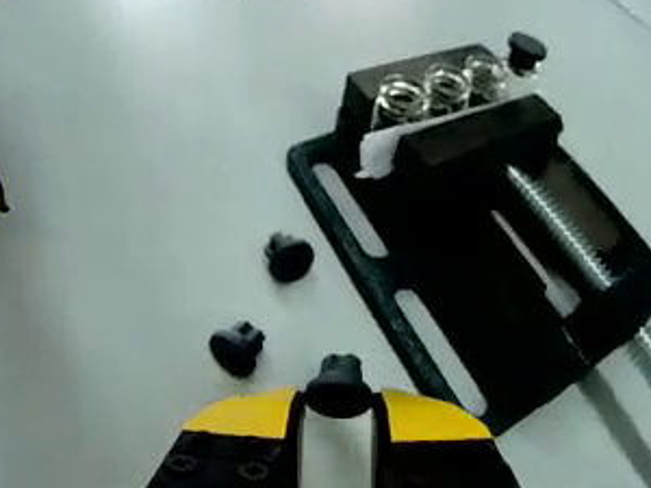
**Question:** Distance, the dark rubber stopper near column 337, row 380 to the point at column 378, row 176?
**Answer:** About 8.2 cm

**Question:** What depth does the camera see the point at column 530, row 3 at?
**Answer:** About 32.9 cm

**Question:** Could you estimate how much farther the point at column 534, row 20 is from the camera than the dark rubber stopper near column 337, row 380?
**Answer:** About 18.2 cm

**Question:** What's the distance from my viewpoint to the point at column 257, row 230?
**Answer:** About 19.5 cm

